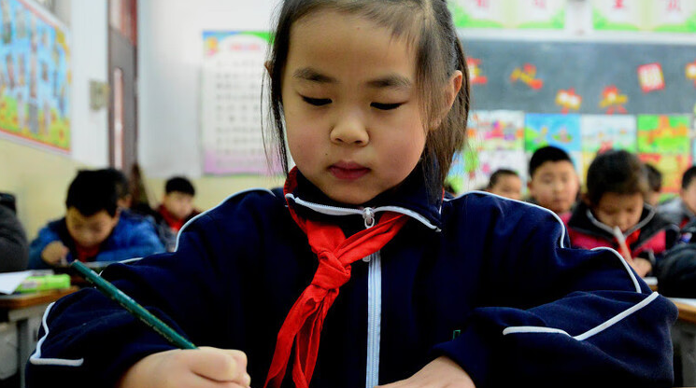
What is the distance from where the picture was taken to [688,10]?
18.7 feet

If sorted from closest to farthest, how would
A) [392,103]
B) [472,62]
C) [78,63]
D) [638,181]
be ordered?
1. [392,103]
2. [638,181]
3. [78,63]
4. [472,62]

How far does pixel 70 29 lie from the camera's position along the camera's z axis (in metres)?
4.26

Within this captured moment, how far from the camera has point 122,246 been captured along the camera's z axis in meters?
3.21

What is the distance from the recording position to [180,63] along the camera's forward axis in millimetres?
5711

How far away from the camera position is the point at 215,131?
5.68 metres

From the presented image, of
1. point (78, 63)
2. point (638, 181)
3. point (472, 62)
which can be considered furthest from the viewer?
point (472, 62)

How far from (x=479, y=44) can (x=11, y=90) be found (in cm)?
331

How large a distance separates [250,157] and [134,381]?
16.5ft

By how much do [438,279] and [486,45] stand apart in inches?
196

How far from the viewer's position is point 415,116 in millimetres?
913

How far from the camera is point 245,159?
5670 millimetres

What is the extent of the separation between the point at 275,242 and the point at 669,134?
528 cm

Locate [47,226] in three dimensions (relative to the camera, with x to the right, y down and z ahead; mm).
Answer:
(-1201, 133, 3325)

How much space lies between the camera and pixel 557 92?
5.68 metres

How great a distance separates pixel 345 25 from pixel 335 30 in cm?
1

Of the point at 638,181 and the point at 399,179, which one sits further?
the point at 638,181

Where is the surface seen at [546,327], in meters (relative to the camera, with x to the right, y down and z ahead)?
(0.19, 0.13, 0.76)

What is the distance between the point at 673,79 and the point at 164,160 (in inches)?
145

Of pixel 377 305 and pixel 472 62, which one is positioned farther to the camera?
pixel 472 62

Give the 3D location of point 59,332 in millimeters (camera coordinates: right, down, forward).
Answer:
(-279, 135, 798)

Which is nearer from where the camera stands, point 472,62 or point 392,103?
point 392,103

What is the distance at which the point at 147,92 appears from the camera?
5.71m
